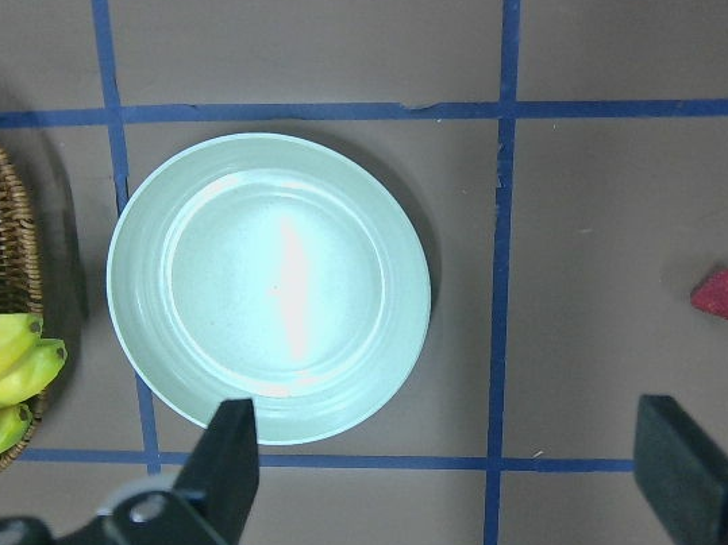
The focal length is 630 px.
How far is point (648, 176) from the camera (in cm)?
38.1
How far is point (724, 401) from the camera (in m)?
0.416
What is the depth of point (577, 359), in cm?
41.3
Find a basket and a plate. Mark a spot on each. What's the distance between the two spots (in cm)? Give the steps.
Basket: pixel (0, 274), depth ≈ 40.9 cm
Plate: pixel (268, 270), depth ≈ 40.2 cm
Gap in the image plane ≈ 17.5 cm
Depth gap = 40.9 - 40.2 = 0.7 cm
Straight-line distance = √(gap in the image plane² + depth gap²) = √(17.5² + 0.7²) = 17.5 cm
